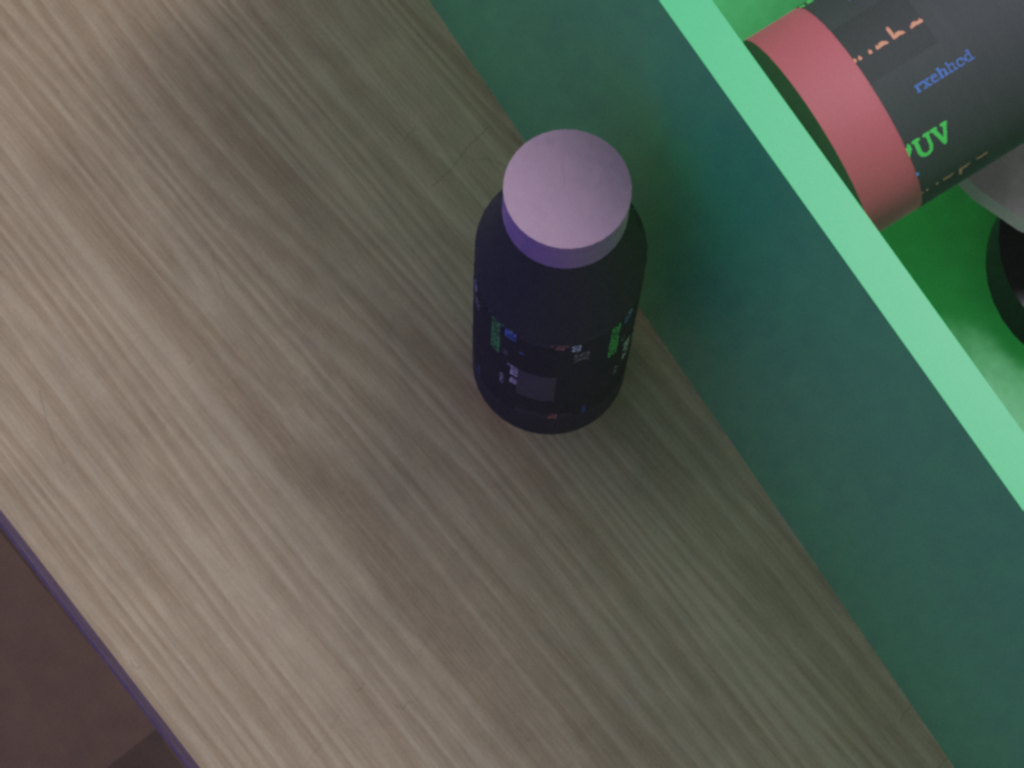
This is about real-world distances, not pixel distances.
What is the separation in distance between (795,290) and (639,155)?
0.073 meters

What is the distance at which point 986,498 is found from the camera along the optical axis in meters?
0.566

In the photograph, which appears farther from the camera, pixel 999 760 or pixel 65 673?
pixel 65 673

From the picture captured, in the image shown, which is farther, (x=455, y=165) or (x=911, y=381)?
(x=455, y=165)

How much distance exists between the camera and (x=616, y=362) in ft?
2.279

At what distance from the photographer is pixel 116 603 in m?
0.713

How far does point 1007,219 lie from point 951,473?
138 mm

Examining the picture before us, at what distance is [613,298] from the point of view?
0.645 meters

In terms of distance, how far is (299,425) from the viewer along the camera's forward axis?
0.730m

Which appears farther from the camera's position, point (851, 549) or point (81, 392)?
point (81, 392)

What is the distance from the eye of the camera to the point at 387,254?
0.746 metres

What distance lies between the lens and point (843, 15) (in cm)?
63.0

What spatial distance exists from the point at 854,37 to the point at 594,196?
0.073 meters

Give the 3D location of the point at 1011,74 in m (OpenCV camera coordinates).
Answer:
(0.118, -0.073, 0.625)

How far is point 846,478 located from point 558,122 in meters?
0.133

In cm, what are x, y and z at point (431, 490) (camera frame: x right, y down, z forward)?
(-2.2, 2.9, 72.5)

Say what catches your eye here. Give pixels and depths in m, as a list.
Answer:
- bottle [557, 284]: 0.634 m

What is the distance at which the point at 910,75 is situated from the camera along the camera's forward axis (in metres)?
0.622
